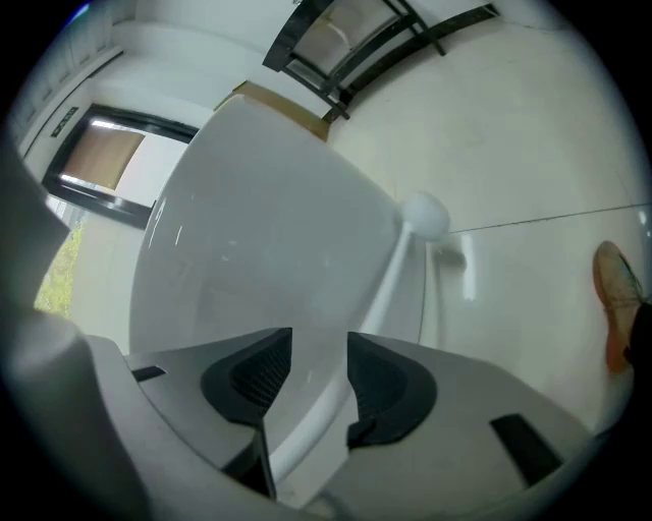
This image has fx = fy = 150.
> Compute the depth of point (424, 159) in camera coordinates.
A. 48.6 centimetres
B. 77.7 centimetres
A
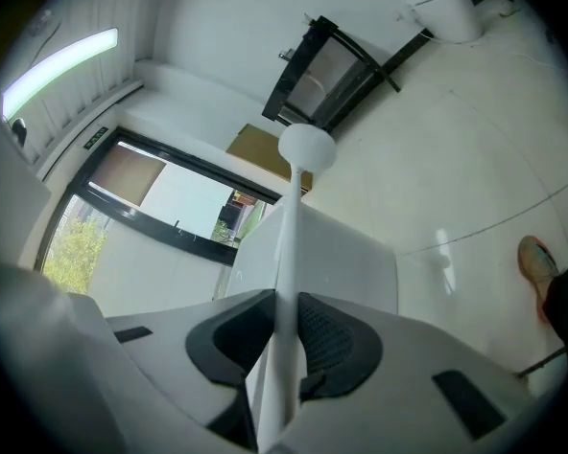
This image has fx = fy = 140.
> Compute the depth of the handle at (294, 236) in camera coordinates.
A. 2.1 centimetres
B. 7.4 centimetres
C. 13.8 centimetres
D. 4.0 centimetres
C
